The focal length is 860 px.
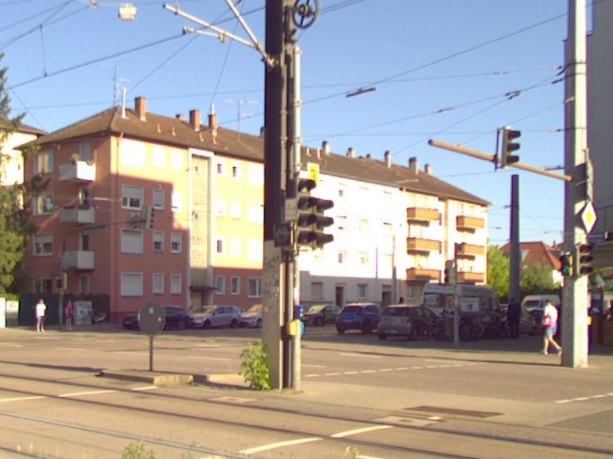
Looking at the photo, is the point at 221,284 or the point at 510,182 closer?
the point at 510,182

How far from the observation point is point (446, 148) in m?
18.7

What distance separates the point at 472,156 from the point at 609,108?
21.7 metres

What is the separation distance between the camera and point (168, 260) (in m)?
57.1

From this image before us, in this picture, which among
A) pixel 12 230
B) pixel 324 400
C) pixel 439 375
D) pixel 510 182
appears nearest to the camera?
pixel 324 400

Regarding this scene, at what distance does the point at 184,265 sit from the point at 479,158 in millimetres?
40572

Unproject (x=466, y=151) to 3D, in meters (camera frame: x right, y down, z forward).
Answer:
(3.33, -1.61, 19.22)

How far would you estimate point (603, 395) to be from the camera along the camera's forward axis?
15.8m

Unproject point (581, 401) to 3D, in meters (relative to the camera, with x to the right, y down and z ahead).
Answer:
(4.39, 2.74, 14.58)

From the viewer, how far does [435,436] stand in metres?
9.76

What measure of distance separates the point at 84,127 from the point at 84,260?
10.1 meters

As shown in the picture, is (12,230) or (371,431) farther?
(12,230)

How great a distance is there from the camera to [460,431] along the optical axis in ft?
34.0

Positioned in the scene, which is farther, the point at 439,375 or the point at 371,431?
the point at 439,375

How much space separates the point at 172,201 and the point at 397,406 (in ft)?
154

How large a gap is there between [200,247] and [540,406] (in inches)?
1900

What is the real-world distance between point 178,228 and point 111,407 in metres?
46.9

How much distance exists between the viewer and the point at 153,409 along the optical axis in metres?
11.5

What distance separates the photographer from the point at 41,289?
54778 mm

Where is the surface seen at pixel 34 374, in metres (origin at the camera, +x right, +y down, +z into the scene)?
(-5.64, 2.90, 17.08)

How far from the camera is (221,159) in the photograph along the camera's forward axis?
204 feet

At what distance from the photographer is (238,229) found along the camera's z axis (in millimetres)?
63219

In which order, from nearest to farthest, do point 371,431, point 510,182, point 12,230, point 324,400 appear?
1. point 371,431
2. point 324,400
3. point 510,182
4. point 12,230
